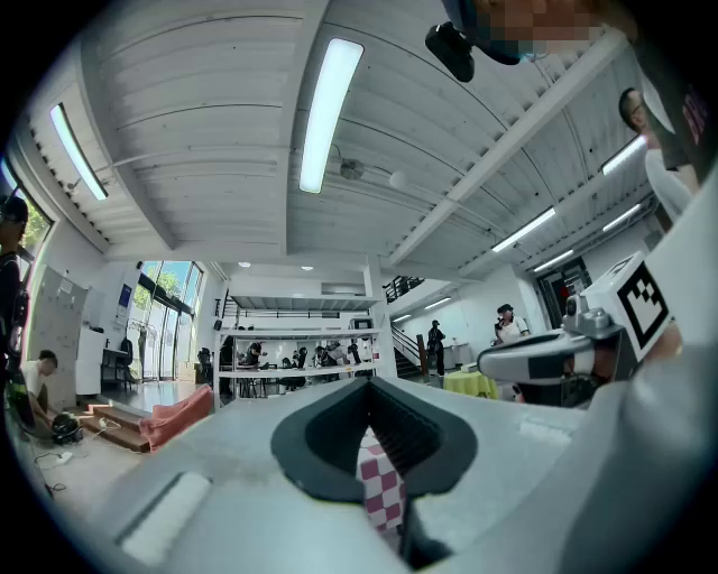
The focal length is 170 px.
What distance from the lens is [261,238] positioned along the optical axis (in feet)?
7.29

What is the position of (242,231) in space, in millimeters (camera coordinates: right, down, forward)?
(-1687, -825, 2019)

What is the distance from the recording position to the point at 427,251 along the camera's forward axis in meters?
2.97

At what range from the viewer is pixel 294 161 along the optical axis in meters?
1.29

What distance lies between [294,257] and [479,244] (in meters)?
3.32

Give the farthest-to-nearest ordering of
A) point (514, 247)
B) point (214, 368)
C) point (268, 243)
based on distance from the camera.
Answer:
1. point (514, 247)
2. point (268, 243)
3. point (214, 368)

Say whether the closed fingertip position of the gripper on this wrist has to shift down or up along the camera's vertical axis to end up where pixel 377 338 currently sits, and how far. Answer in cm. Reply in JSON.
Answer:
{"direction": "down", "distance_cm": 60.7}

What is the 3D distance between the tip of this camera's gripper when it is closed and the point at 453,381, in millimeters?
2056

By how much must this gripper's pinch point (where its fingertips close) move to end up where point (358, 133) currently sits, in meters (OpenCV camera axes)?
(-0.047, -1.383, 1.026)

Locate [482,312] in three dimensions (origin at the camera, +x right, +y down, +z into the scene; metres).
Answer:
(3.258, 0.605, 4.031)

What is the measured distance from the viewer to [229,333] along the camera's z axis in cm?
137.8

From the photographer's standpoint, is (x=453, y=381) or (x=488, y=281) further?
(x=488, y=281)

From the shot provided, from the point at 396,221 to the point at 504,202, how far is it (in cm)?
161.5

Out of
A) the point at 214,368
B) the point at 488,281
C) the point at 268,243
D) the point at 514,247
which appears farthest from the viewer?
the point at 488,281

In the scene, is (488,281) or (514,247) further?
(488,281)

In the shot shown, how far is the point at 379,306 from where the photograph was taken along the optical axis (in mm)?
2565

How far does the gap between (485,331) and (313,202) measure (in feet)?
16.03

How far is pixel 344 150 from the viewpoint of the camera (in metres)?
1.27

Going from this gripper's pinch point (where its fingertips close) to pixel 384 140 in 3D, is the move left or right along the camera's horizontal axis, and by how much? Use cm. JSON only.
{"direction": "right", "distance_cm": 17.9}

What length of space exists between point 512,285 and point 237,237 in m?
5.69

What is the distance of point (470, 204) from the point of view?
191.6cm

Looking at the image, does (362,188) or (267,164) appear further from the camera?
(362,188)

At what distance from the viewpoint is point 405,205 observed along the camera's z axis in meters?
1.96

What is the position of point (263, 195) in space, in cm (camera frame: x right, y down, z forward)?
(-110.8, -105.0, 157.6)

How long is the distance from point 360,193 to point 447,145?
3.348 ft

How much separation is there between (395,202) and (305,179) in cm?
112.2

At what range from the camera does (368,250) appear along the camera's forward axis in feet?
9.32
